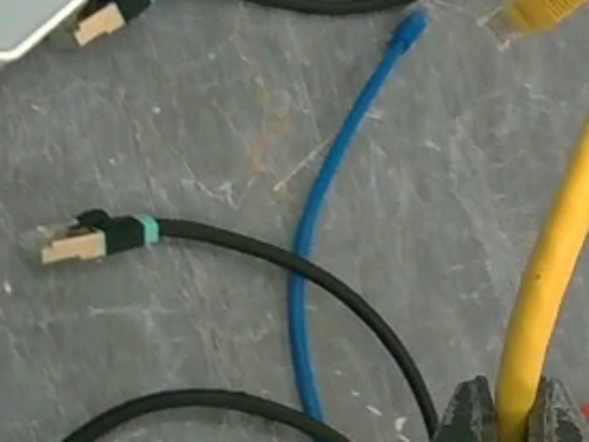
Prompt: How distant is the surface at (288,322) from the surface at (277,213)? Tell me briefly.
Response: About 4.5 cm.

Prompt: Work out how far the surface at (288,322) is from the camera's viewpoint. Tell me briefly.
Response: Roughly 37.8 cm from the viewpoint.

Prompt: Can you tell me whether the surface at (118,46) or the surface at (298,24) is closer to the camera? Tell me briefly.
Response: Going with the surface at (118,46).

Prompt: Which is the far one, the surface at (277,213) or the surface at (412,189)? Answer in a sentence.
Response: It would be the surface at (412,189).

Prompt: depth from camera for the surface at (225,224)
Tell me briefly.
Response: Around 36.9 cm.

